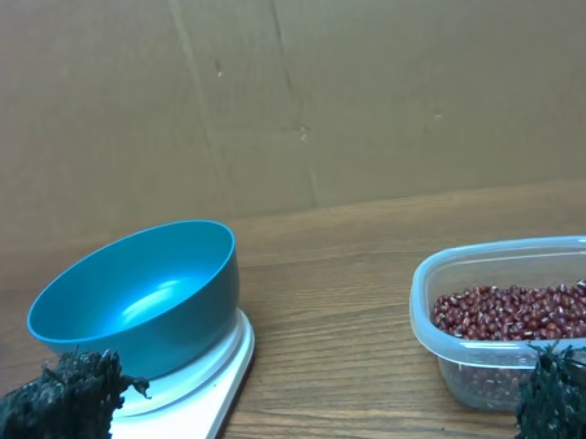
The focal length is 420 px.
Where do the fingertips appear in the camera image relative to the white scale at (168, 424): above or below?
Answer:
above
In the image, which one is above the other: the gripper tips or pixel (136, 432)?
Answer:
the gripper tips
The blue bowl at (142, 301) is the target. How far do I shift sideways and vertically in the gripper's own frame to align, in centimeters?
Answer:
18.1 centimeters left, 16.9 centimeters down
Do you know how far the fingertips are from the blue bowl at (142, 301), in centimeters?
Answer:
around 36.2 centimeters
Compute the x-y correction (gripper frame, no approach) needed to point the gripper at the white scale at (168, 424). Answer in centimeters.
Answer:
11.5 centimeters left, 18.7 centimeters down
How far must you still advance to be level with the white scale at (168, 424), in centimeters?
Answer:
around 14.0 centimeters
